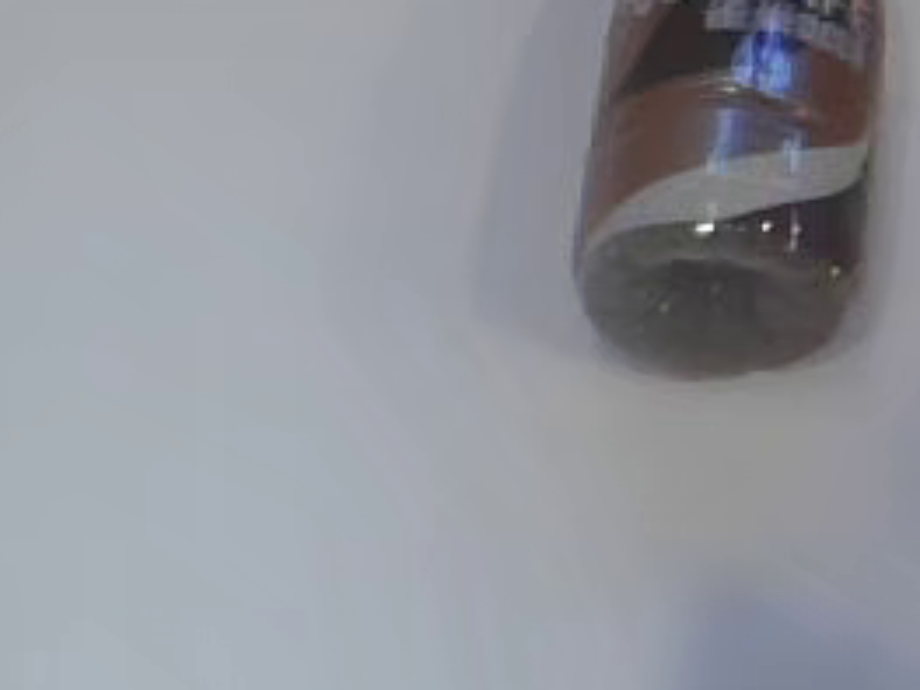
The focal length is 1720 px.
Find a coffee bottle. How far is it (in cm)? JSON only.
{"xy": [736, 43], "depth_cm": 34.2}
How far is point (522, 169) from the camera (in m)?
0.40
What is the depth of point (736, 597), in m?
0.36
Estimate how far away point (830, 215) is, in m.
0.33
